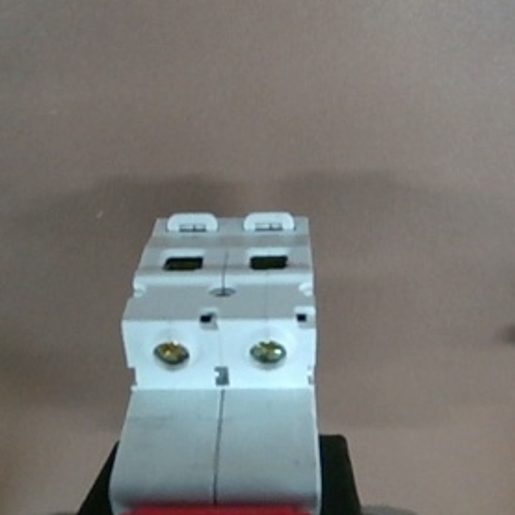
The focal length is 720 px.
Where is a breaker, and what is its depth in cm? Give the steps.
Location: (216, 480)
Opposite edges: (125, 424), (316, 424)
Size in pixels = 316 - 125 = 191 px
Real size ~ 3.5 cm
Depth = focal length * real size / size in pixels = 720 * 3.5 / 191 = 13.2 cm
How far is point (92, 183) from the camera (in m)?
0.212
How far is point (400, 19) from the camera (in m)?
0.194
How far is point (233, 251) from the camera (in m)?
0.157
